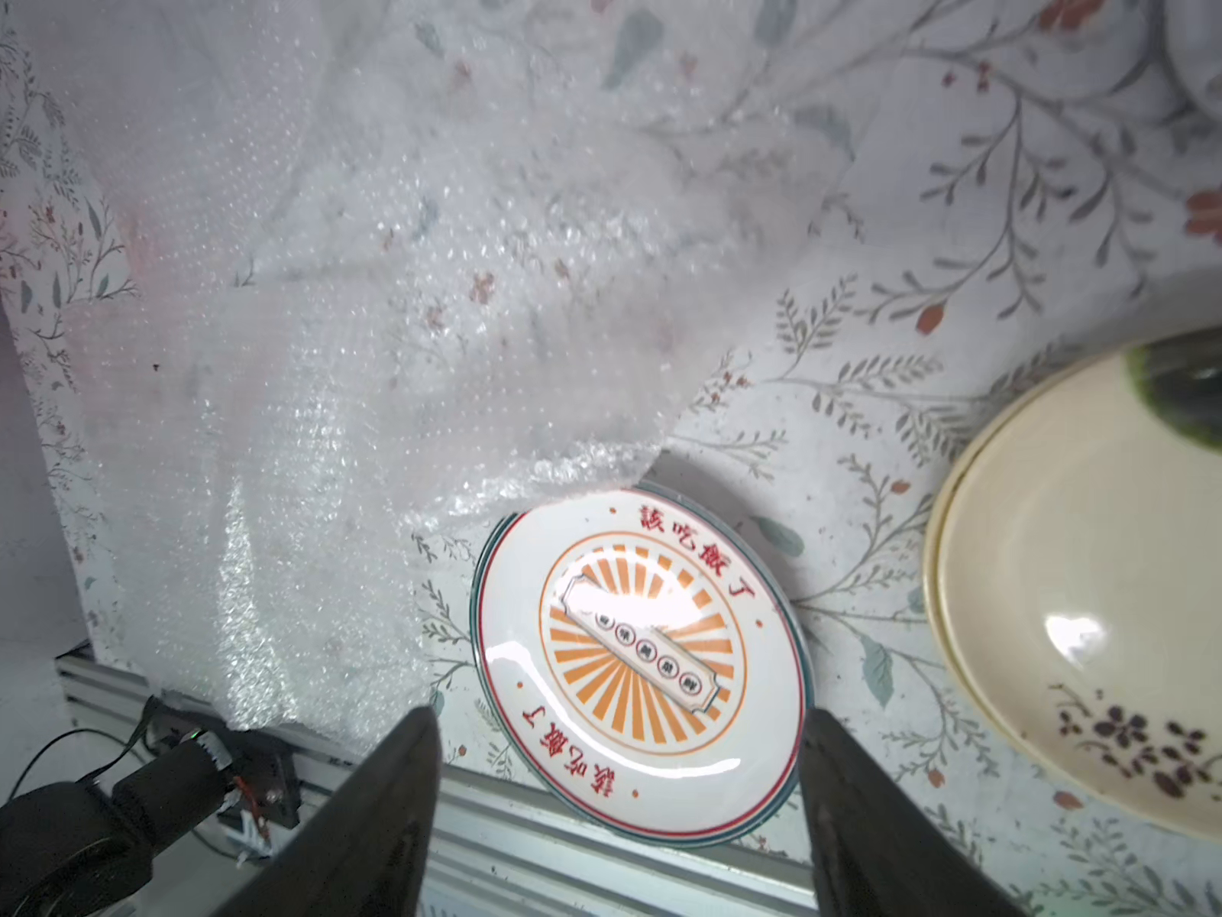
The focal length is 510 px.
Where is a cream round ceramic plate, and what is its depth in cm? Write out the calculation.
Location: (1141, 539)
Endpoints: (1141, 347), (1141, 814)
Span in pixels = 814 - 347 = 467 px
True span ≈ 14.5 cm
Distance = focal length * true span / span in pixels = 510 * 14.5 / 467 = 15.8 cm
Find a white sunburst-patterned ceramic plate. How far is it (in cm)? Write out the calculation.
Location: (637, 641)
Endpoints: (598, 494), (691, 845)
Span in pixels = sqrt((691 - 598)^2 + (845 - 494)^2) = 363 px
True span ≈ 17.8 cm
Distance = focal length * true span / span in pixels = 510 * 17.8 / 363 = 25.0 cm
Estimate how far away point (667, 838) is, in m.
0.272
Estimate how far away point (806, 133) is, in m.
0.197
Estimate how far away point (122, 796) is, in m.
0.386
